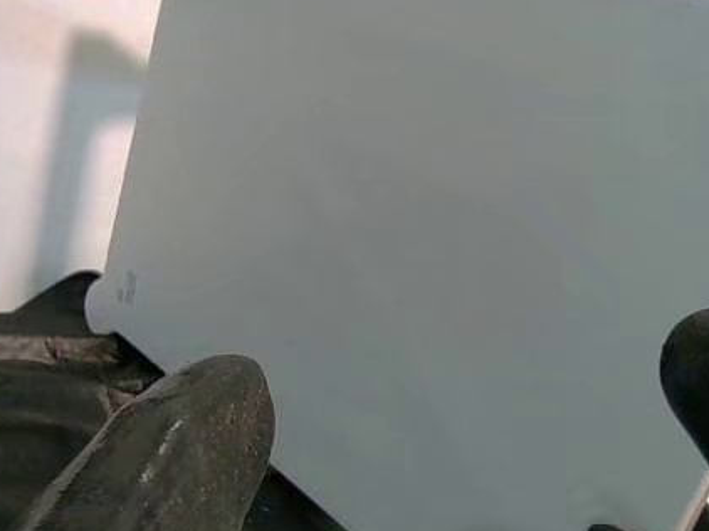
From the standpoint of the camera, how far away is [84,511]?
0.064m

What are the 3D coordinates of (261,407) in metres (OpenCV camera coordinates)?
(-0.013, 0.020, 0.095)

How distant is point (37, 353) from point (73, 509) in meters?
0.527

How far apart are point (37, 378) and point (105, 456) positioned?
48.5 cm

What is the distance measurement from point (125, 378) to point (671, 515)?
1.324 ft

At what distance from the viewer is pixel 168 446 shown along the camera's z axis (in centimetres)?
7.2

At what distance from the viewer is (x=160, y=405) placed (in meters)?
0.077

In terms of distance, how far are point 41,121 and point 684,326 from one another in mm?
616

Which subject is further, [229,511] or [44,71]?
[44,71]

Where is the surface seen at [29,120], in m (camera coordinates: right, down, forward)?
(-0.273, -0.123, 0.601)

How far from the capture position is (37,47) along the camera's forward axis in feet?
1.909

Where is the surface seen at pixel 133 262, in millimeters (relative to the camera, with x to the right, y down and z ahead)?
(-173, -2, 555)

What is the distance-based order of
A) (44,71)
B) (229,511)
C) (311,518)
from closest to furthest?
(229,511)
(311,518)
(44,71)

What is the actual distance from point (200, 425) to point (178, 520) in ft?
0.035

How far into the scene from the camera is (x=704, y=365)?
3.47 inches

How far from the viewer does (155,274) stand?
53.8 cm

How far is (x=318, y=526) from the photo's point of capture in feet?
1.396

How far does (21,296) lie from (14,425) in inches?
8.95

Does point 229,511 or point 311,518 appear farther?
point 311,518

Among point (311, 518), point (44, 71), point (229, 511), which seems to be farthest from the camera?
point (44, 71)

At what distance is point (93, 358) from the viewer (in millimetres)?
550

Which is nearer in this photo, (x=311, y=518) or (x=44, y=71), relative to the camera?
(x=311, y=518)

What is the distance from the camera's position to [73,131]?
0.630 metres
